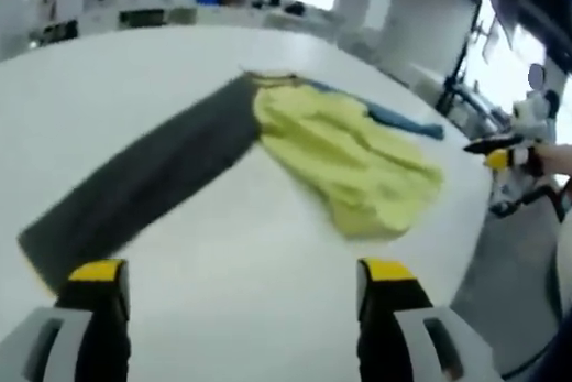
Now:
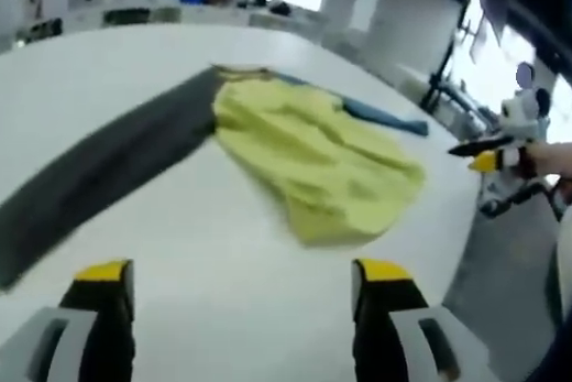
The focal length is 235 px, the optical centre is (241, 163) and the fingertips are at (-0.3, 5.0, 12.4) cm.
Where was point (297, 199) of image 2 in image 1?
[340, 200]
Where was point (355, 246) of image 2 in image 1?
[386, 240]
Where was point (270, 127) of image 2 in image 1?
[308, 133]
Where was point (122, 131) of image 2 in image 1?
[170, 137]
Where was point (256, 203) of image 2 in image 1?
[302, 204]
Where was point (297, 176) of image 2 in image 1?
[338, 180]
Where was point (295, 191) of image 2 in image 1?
[338, 193]
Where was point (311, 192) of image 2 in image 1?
[351, 194]
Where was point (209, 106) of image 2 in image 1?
[250, 112]
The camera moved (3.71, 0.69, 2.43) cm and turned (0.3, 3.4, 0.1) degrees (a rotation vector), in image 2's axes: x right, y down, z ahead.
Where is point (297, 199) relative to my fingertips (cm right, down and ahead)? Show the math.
Match in image 1: (340, 200)
Lens distortion: too large to triangulate
Estimated depth: about 20.0 cm
Right of the camera: about 5.0 cm
Down from the camera: about 3.1 cm
Offset = (right, down, depth) - fingertips = (5.0, 3.1, 20.0) - (-0.3, 5.0, 12.4) = (5.3, -1.9, 7.6) cm
Between the fingers? no
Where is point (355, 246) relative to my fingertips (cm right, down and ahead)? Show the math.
Match in image 1: (386, 240)
Lens distortion: too large to triangulate
Estimated depth: about 19.7 cm
Right of the camera: about 11.0 cm
Down from the camera: about 7.9 cm
Offset = (right, down, depth) - fingertips = (11.0, 7.9, 19.7) - (-0.3, 5.0, 12.4) = (11.3, 2.9, 7.3) cm
Between the fingers? no
